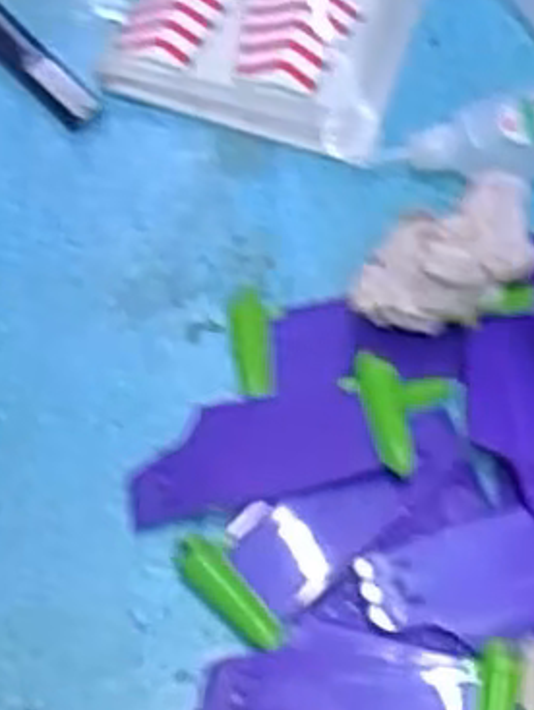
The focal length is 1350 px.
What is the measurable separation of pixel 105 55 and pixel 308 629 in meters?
0.230

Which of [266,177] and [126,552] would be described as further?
[266,177]

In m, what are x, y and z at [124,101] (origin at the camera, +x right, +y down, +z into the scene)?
(-0.051, -0.092, 0.500)

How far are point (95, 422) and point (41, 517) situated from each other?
36mm

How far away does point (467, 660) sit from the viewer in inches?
15.23

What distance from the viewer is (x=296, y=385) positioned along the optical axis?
438mm

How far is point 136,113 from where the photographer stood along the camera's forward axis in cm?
50.0

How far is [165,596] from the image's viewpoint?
1.339 ft

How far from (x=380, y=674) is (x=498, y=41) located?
0.824 ft

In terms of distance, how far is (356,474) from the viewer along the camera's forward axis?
1.368ft

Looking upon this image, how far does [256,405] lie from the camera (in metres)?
0.437

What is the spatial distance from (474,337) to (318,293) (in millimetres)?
56

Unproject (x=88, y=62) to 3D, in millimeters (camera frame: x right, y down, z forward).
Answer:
(-65, -107, 506)

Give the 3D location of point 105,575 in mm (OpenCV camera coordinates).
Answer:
(-49, 67, 414)

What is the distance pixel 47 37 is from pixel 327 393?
0.185 meters

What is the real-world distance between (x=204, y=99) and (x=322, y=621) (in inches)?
7.87

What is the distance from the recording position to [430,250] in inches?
16.84

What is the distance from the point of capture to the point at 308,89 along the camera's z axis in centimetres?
48.4

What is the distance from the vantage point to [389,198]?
0.482 m

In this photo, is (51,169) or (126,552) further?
(51,169)
